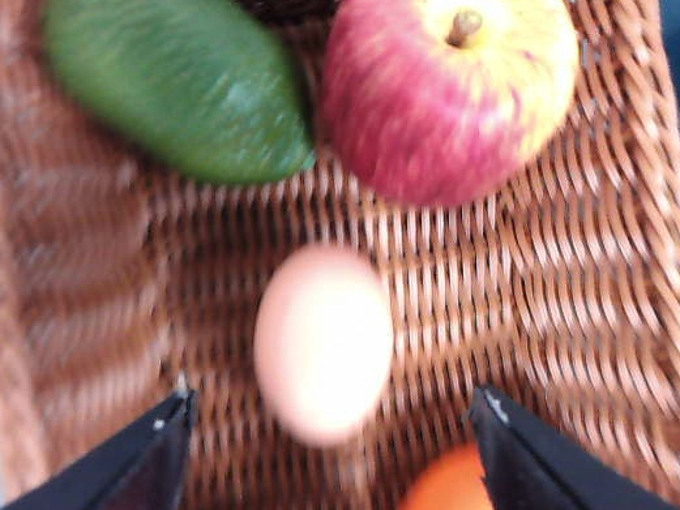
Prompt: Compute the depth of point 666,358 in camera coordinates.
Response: About 6.9 inches from the camera.

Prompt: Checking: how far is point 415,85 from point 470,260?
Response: I'd say 3.6 inches.

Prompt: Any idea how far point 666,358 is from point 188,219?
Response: About 6.2 inches apart.

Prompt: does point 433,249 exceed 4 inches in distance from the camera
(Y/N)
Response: Y

